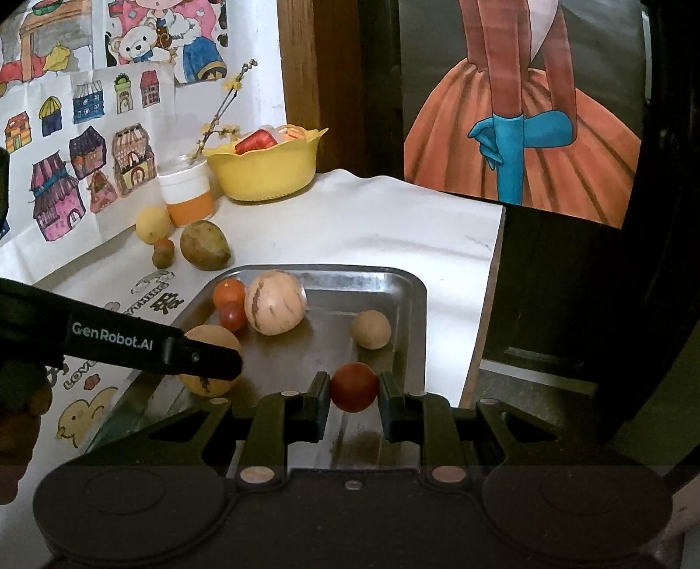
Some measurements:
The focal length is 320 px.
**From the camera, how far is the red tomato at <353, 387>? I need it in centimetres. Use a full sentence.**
In camera coordinates, the red tomato at <353, 387> has a depth of 13.4cm.

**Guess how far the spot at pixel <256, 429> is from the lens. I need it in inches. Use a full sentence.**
The camera is separated from the spot at pixel <256, 429> by 2.9in.

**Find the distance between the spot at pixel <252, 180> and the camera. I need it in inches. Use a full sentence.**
The depth of the spot at pixel <252, 180> is 18.3in.

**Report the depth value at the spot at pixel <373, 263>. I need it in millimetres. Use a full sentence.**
Relative to the camera, the spot at pixel <373, 263> sits at a depth of 333mm.

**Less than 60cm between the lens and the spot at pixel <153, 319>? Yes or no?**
yes

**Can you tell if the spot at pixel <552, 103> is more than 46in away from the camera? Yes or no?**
no

